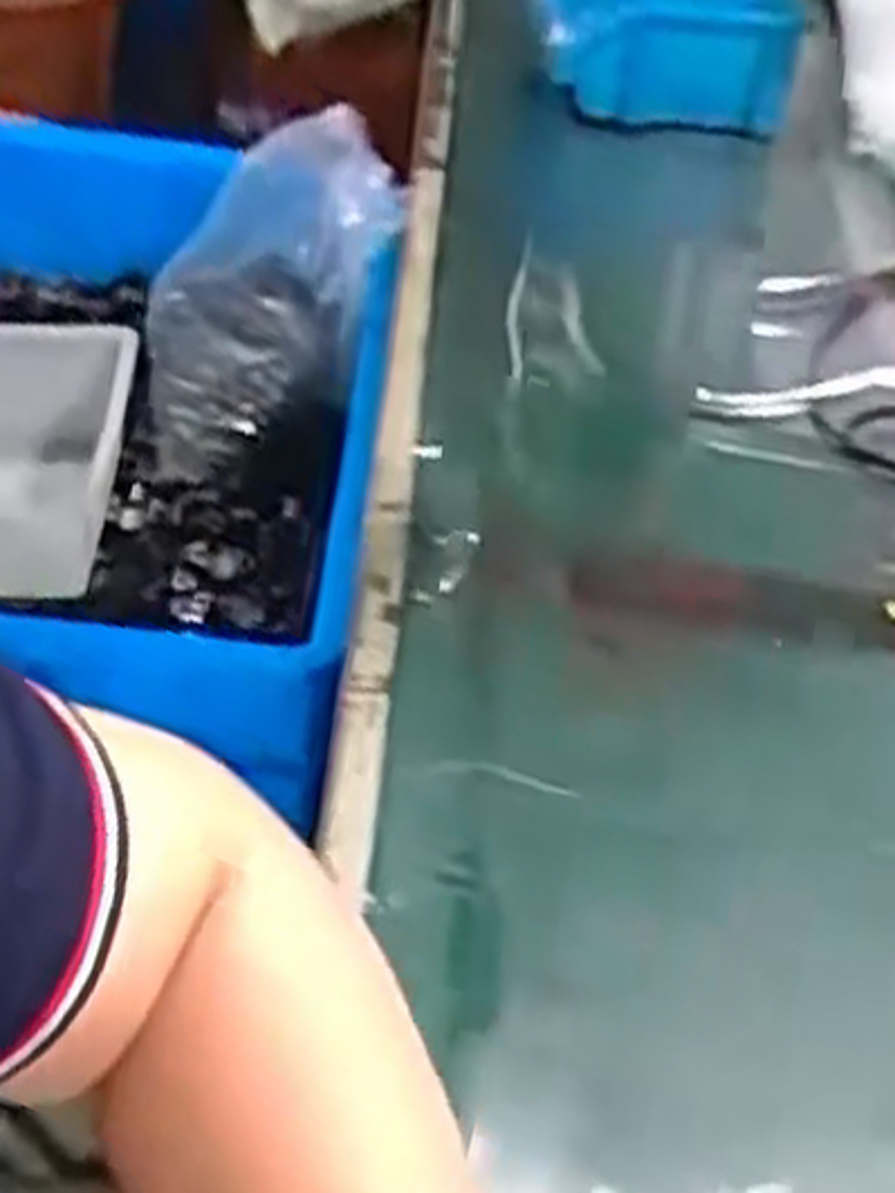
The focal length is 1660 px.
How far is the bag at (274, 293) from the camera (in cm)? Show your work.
Opposite edges: (324, 110), (203, 482)
Actual size ≈ 23.8 cm
Apparent size = √((324 − 203)² + (482 − 110)²) = 391 px
Depth = focal length × actual size / apparent size = 1660 × 23.8 / 391 = 101.0 cm
